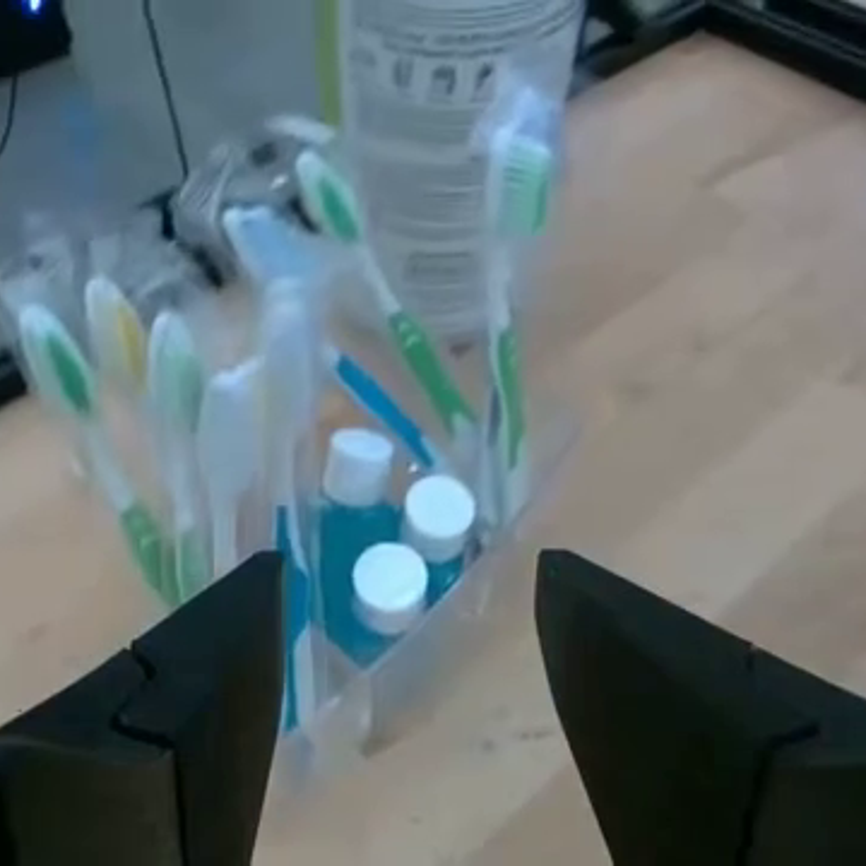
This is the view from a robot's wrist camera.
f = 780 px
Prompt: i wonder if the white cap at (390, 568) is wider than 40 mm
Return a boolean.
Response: false

